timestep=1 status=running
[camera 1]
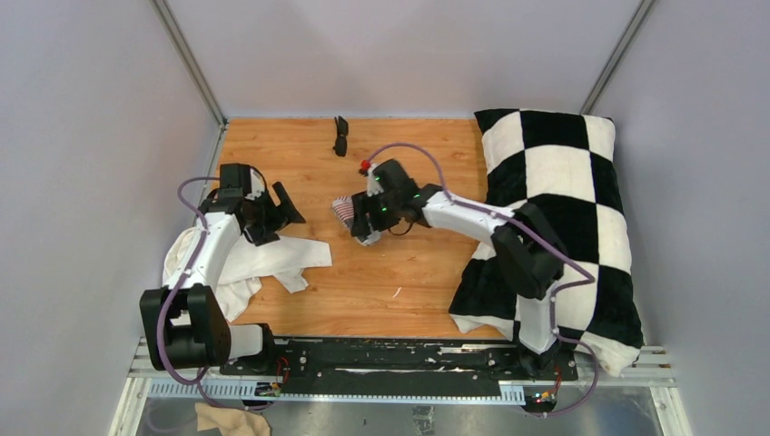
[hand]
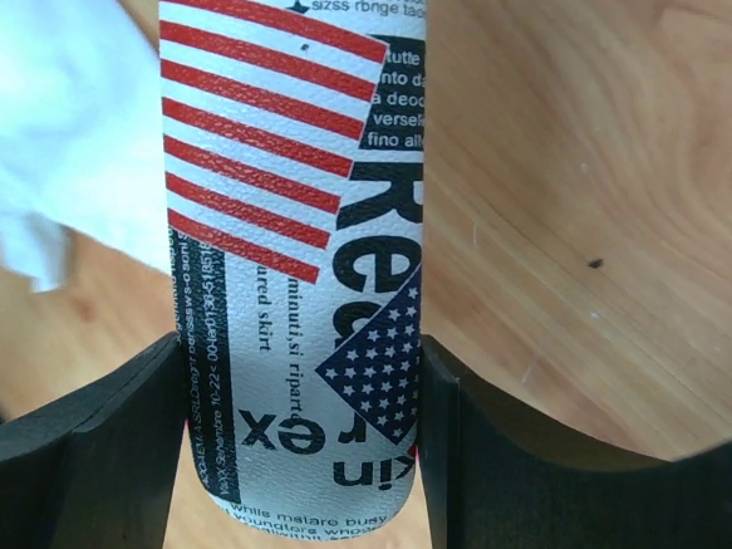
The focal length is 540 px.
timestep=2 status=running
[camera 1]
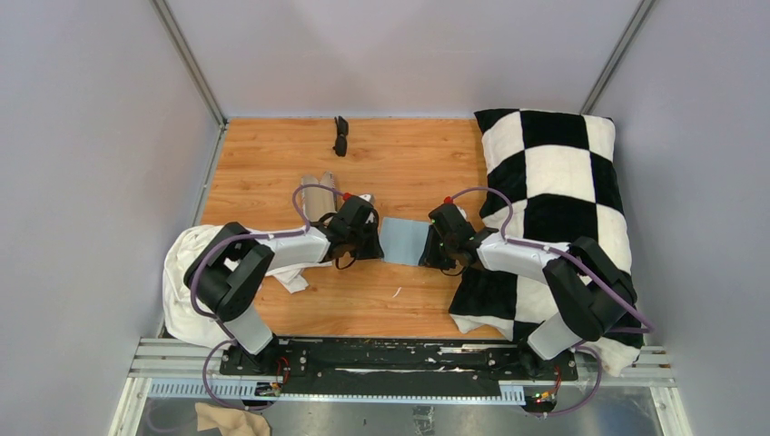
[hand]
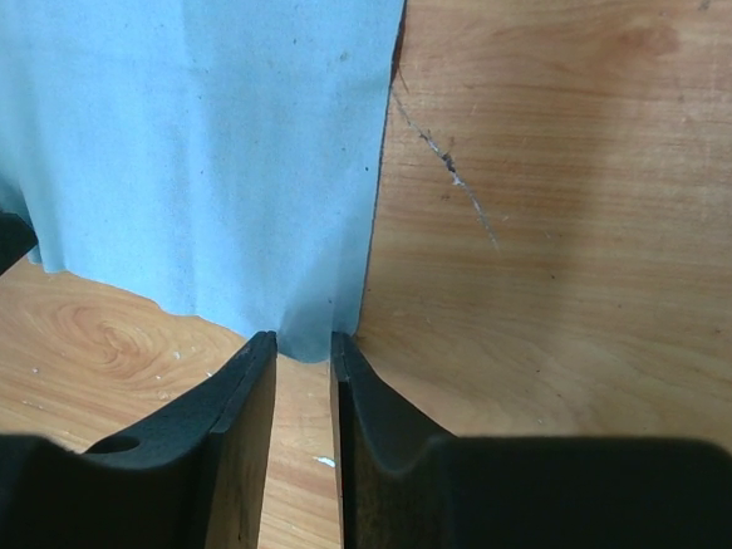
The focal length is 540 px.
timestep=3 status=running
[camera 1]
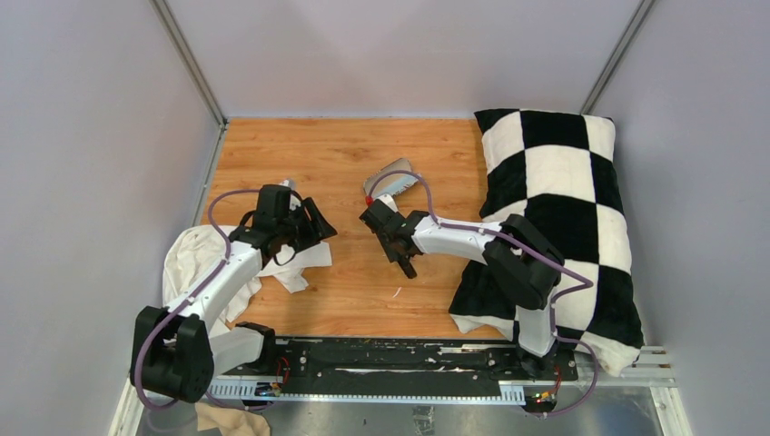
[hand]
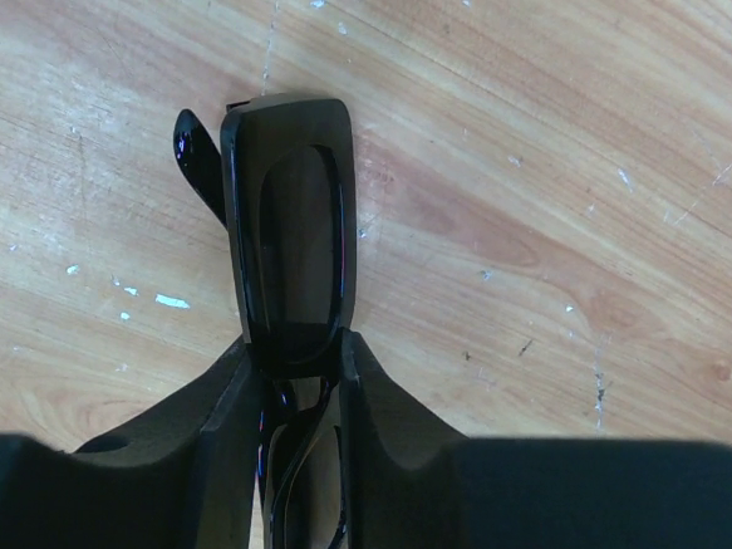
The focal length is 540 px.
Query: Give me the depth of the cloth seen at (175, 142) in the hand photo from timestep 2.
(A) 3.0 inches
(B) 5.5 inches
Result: (B)
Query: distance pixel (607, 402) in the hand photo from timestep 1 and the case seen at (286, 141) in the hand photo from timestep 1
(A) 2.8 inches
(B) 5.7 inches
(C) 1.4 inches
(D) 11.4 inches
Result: (B)
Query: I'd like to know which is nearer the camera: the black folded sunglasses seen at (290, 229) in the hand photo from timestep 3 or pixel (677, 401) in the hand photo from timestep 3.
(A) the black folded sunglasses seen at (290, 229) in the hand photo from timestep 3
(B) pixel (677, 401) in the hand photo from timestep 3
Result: (A)
